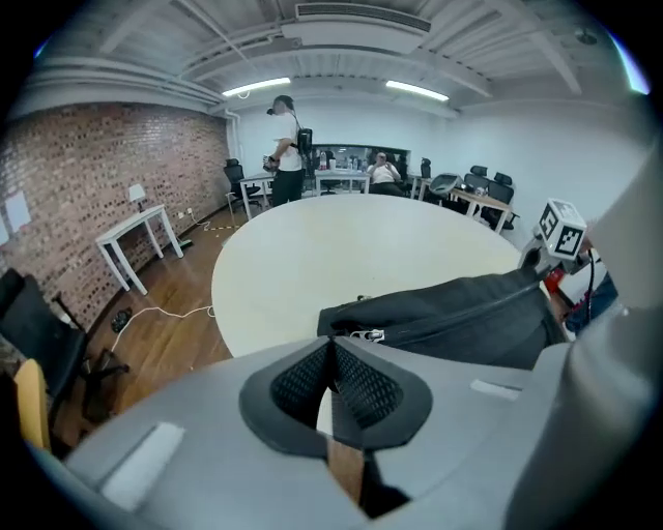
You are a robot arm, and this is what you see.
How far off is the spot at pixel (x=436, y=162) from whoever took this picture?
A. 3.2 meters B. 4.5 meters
A. 3.2 meters
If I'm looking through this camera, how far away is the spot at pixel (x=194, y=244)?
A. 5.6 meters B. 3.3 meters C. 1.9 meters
C. 1.9 meters
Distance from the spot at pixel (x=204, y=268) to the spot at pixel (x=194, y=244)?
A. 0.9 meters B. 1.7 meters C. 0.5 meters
A. 0.9 meters
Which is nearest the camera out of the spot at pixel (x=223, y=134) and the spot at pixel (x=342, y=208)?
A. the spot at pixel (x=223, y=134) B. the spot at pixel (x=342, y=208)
B. the spot at pixel (x=342, y=208)
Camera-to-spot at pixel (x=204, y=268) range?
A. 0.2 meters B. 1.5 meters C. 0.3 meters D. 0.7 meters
B. 1.5 meters
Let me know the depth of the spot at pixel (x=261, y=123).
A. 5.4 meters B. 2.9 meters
B. 2.9 meters
